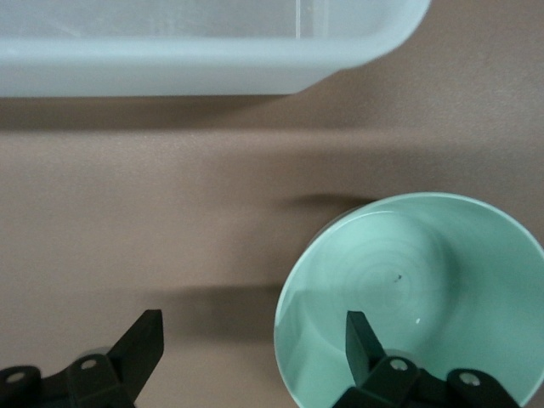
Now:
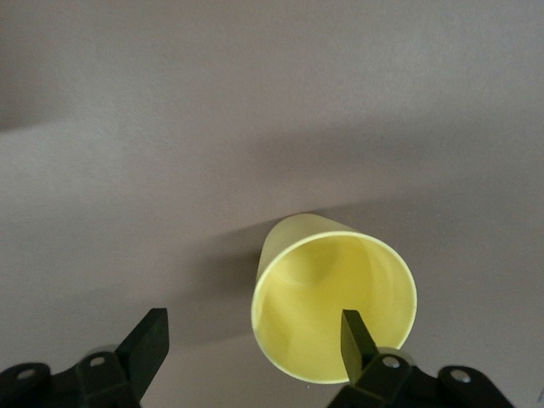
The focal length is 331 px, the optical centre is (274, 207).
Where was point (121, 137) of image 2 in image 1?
[477, 161]
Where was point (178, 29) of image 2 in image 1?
out of view
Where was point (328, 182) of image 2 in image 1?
out of view
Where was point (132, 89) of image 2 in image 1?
[508, 108]
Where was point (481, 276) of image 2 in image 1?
out of view
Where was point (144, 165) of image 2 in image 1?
[490, 198]
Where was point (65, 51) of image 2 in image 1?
[451, 50]
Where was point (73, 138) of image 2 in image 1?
[423, 152]
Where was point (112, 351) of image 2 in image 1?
on the gripper
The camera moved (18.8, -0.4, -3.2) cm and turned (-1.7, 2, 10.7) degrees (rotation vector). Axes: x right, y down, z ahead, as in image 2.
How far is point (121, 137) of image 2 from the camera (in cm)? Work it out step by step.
In image 1: (477, 161)
Lens distortion: small
Corrected for the turn = (477, 161) rotated by (1.7, -2, -10.7) degrees = (450, 117)
Parallax in x = 450 - 121 = 329 px
Pixels from centre = 450 - 274 = 176 px
Depth = (focal length * move right - pixels from centre * move ahead) / parallax = (331 * 18.8 - 176 * (-3.2)) / 329 = (6222.8 - (-563.2)) / 329 = 6786 / 329 = 20.6 cm
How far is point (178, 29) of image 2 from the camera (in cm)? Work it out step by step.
In image 1: out of view, so can't triangulate
Depth by eye ~ 19.5 cm
